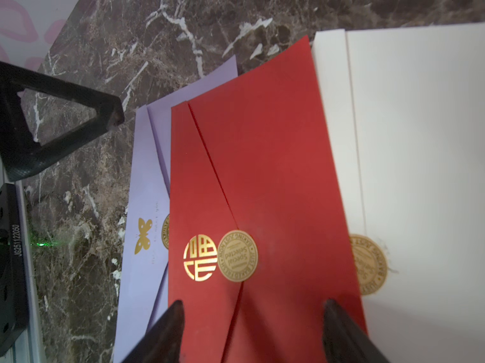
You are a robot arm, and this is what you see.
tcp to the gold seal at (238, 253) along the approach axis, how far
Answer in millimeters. 31 millimeters from the fingertips.
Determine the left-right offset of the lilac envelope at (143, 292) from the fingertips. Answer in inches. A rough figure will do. From here, 3 inches to the left.
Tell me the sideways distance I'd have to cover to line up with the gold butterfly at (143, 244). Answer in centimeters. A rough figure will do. Best guess: 8 centimeters to the left.
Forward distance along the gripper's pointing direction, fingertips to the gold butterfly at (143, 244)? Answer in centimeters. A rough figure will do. 6 centimeters along the approach axis.
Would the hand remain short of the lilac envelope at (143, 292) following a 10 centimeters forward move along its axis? no
